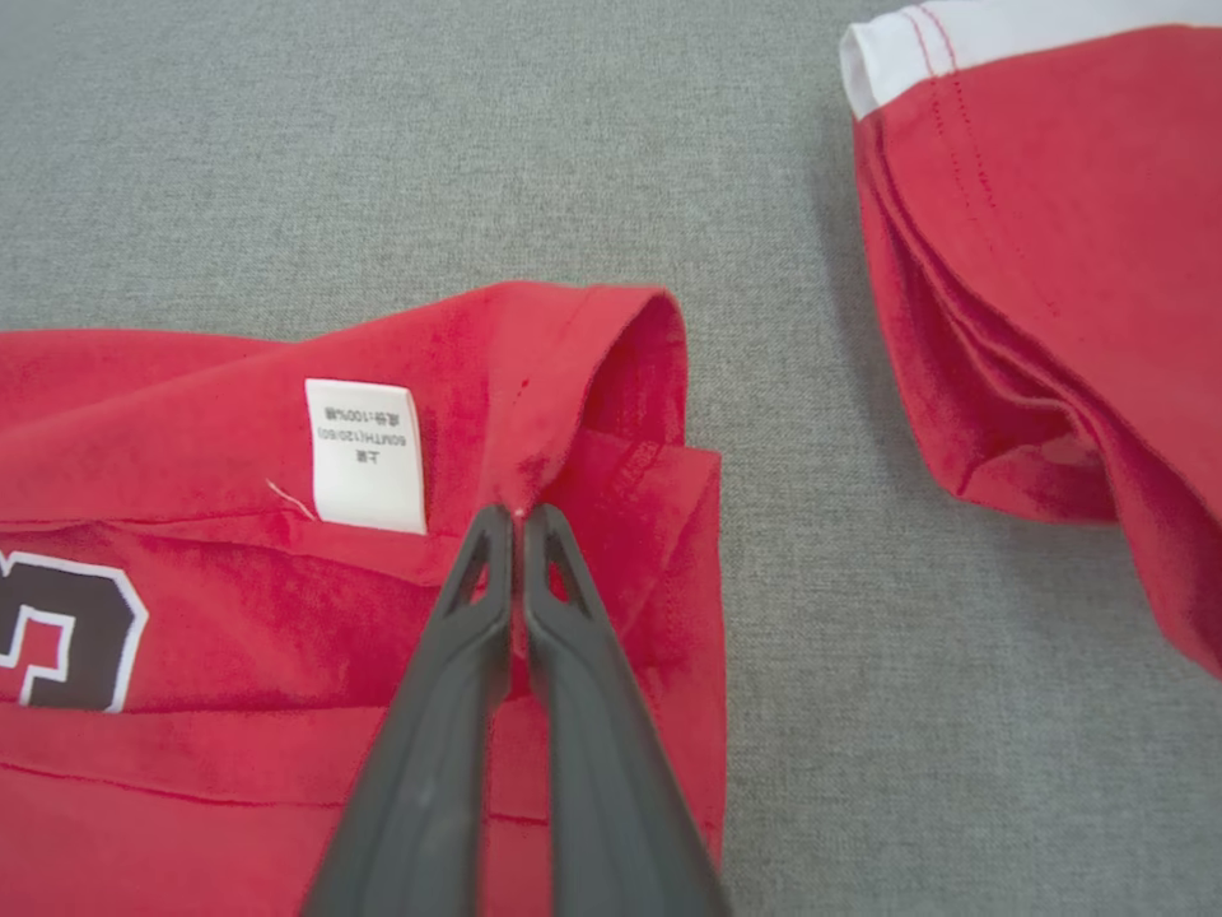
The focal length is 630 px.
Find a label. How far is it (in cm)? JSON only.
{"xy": [363, 415], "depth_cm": 14.1}
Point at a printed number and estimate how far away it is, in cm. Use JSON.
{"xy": [17, 587], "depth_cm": 15.6}
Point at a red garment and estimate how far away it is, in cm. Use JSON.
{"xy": [85, 450], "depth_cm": 15.2}
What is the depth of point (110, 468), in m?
0.152
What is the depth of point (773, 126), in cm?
19.6
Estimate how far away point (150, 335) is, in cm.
16.6
